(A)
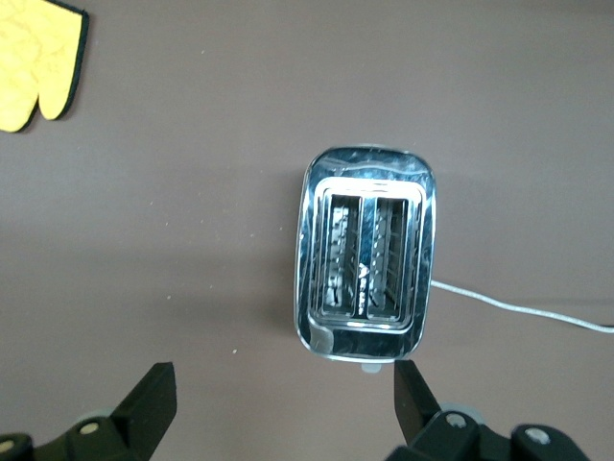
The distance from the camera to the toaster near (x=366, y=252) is 41.8 centimeters.
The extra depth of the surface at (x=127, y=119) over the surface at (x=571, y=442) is 51.5 centimeters.
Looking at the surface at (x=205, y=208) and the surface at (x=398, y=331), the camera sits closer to the surface at (x=398, y=331).
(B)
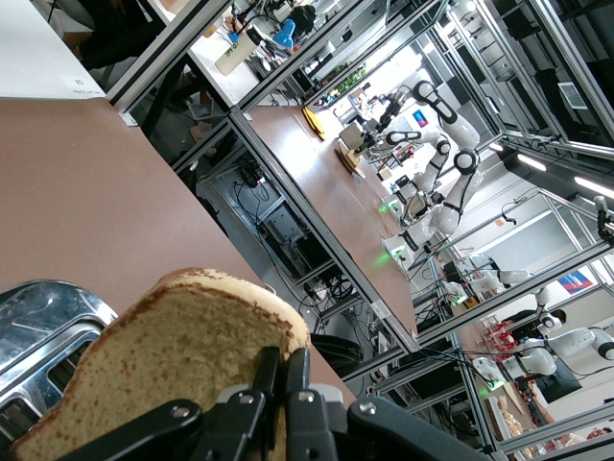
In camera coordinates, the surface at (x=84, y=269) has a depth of 47.5 centimeters.
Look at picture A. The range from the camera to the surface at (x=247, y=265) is 61.0 centimeters.
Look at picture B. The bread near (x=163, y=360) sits 15.4 centimeters from the camera.
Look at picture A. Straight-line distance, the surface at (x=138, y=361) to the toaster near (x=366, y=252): 45.7 centimeters.
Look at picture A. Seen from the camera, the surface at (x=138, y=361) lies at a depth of 62.7 centimeters.
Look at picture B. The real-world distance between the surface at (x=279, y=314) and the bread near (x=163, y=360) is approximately 5.2 centimeters.
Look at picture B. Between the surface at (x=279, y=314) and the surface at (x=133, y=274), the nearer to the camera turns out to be the surface at (x=279, y=314).
